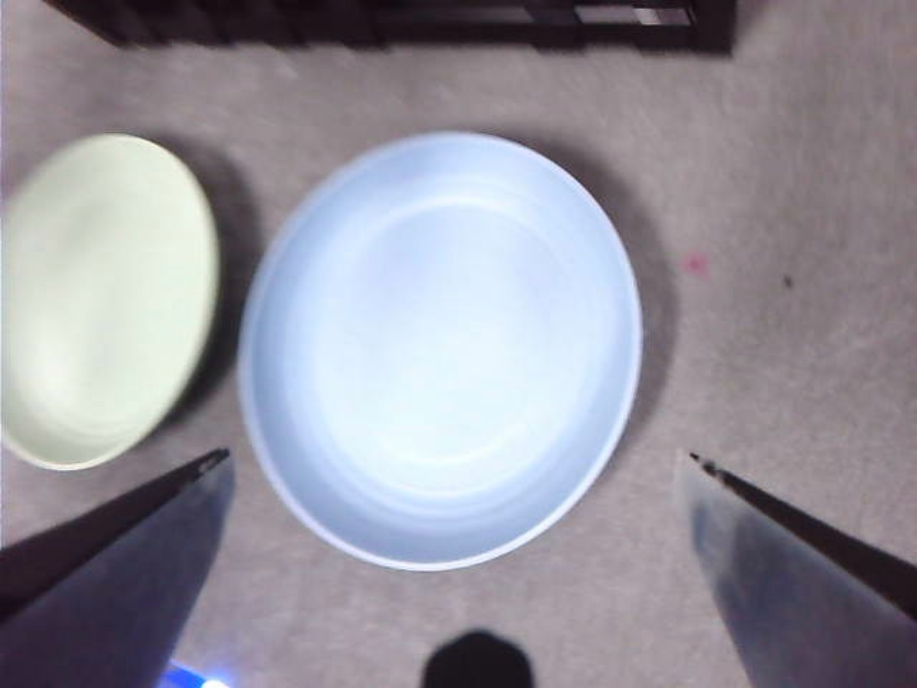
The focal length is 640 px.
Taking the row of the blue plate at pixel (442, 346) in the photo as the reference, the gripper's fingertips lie below it.
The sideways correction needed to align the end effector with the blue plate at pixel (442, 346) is 1.3 centimeters left.
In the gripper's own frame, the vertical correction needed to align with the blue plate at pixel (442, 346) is 4.5 centimeters down.
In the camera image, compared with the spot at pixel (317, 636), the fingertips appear higher.
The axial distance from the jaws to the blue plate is 18.2 centimeters.
